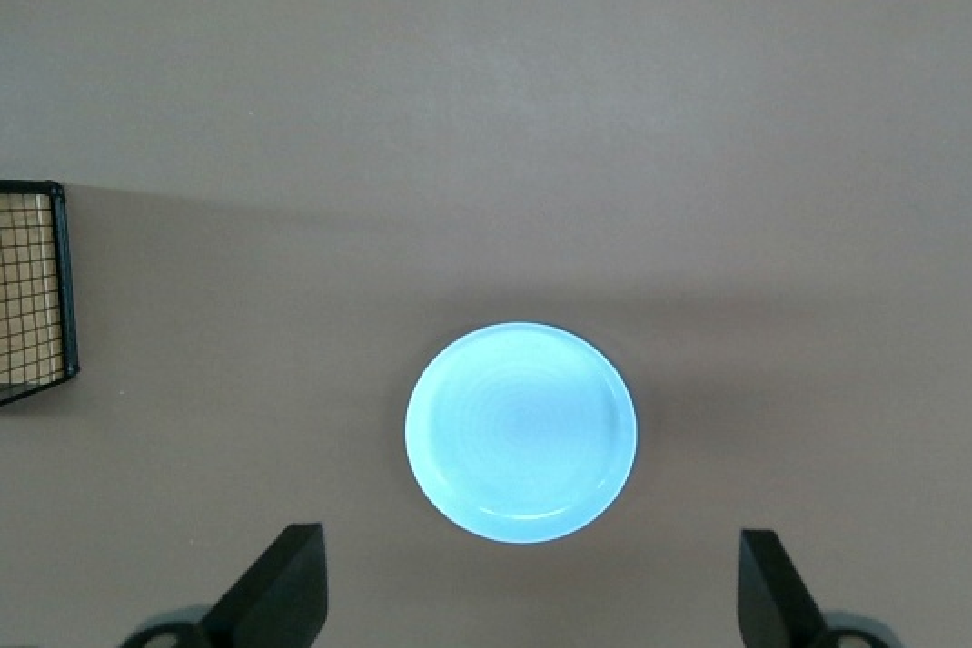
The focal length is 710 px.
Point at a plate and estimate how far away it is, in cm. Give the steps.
Position in the image: (522, 434)
Endpoints: (441, 352), (601, 513)
Apparent span = sqrt((601 - 441)**2 + (513 - 352)**2) = 227 px
True span ~ 18.6 cm
Depth = focal length * true span / apparent span = 710 * 18.6 / 227 = 58.2 cm
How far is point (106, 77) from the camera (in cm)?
53.4
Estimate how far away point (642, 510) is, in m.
0.592
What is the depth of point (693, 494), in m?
0.590
